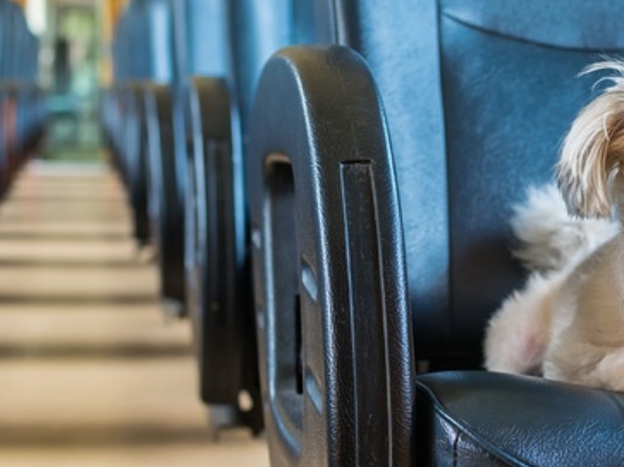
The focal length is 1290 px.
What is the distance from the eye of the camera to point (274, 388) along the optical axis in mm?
1360

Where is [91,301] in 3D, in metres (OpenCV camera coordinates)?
(-0.70, 0.21, 4.12)

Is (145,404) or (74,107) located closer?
(145,404)

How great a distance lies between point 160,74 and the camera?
522 centimetres

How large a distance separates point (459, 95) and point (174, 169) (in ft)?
4.72

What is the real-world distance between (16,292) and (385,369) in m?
3.40

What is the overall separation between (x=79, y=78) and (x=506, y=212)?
55.6ft

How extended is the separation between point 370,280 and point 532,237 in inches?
17.6

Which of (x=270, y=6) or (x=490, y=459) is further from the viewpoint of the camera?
(x=270, y=6)

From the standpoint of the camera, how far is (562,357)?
1212 millimetres

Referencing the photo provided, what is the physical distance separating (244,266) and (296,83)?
0.95m

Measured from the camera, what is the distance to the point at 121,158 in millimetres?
6966

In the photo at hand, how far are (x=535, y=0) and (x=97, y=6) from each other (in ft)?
56.5

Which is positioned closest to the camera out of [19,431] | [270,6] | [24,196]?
[270,6]

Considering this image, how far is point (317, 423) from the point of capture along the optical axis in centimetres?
108

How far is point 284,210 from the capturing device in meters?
1.37

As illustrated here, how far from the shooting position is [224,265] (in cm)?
201

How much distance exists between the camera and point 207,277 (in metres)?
2.01

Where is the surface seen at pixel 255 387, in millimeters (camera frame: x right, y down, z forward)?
(-92, 250, 2111)

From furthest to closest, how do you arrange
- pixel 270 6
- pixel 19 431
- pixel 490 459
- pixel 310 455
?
1. pixel 19 431
2. pixel 270 6
3. pixel 310 455
4. pixel 490 459

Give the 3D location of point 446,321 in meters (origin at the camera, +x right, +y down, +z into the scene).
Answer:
(0.15, 0.10, 1.42)

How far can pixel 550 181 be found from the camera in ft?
4.87

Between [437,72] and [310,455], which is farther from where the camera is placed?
[437,72]
